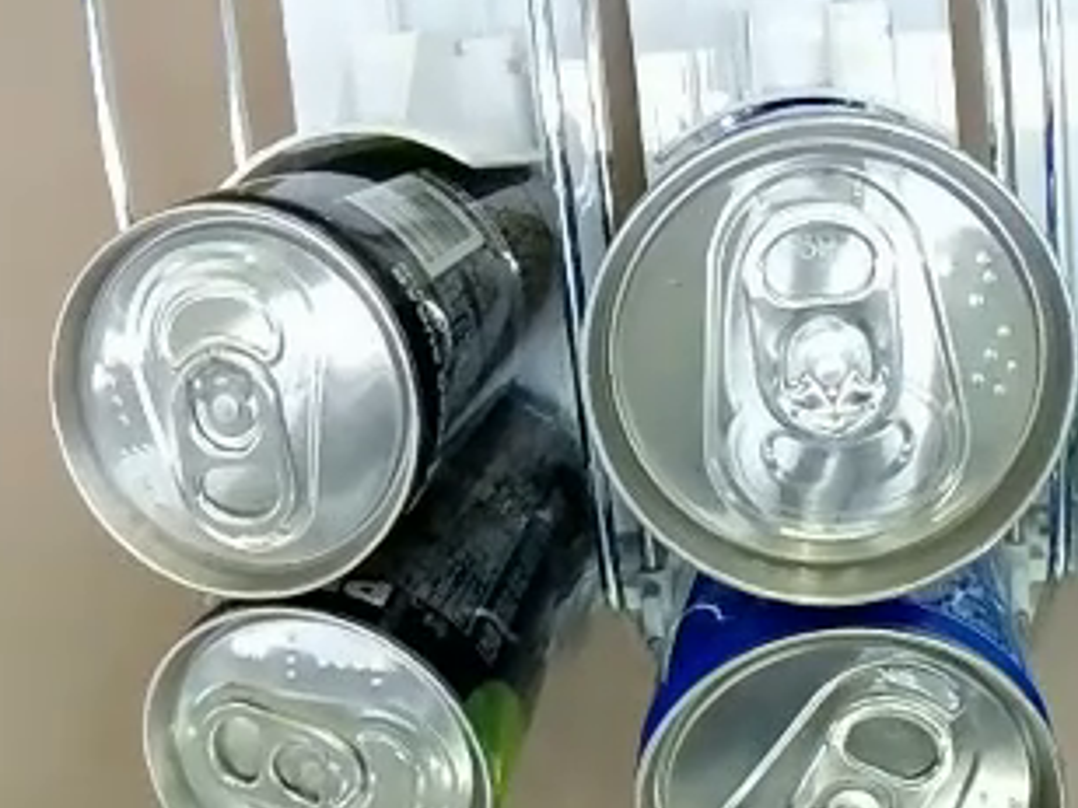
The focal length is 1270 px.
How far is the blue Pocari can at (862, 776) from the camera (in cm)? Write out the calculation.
Actual span ≈ 4.9 cm
Endpoints: (639, 790), (1058, 764)
Apparent span = √((1058 - 639)² + (790 - 764)²) = 420 px
Depth = focal length × actual span / apparent span = 1270 × 4.9 / 420 = 14.8 cm
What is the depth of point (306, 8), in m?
0.24
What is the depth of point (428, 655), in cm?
16.4
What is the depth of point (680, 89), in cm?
24.7
